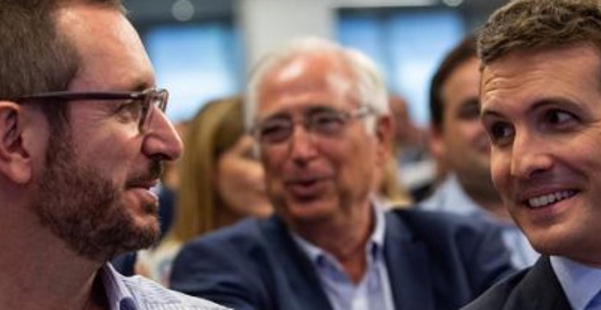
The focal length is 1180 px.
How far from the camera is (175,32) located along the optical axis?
46.8 ft

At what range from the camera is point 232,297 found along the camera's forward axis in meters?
2.28

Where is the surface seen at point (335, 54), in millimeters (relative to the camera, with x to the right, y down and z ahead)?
(80, -229, 2707)

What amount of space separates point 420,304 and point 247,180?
1.57 metres

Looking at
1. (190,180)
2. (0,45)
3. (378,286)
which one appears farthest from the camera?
(190,180)

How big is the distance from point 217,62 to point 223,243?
477 inches

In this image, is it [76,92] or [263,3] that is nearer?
[76,92]

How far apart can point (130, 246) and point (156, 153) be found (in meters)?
0.14

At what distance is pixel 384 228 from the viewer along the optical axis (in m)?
2.57

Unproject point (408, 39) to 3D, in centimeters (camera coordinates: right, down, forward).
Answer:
(136, -144, 1479)

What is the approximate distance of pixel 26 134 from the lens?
164 centimetres

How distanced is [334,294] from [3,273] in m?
0.97

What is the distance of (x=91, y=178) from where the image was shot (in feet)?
5.39

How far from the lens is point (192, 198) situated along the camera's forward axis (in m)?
3.97

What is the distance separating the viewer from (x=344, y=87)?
264 centimetres

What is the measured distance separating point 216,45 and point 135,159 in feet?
42.0

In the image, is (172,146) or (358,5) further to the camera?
(358,5)

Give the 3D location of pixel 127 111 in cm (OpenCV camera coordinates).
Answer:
(-24, -6, 168)

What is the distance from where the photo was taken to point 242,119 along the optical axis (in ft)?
13.5

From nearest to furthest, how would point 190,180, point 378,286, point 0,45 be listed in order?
point 0,45 → point 378,286 → point 190,180

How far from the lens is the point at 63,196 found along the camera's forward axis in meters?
1.64

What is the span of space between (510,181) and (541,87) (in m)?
0.15

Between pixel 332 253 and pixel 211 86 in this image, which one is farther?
pixel 211 86
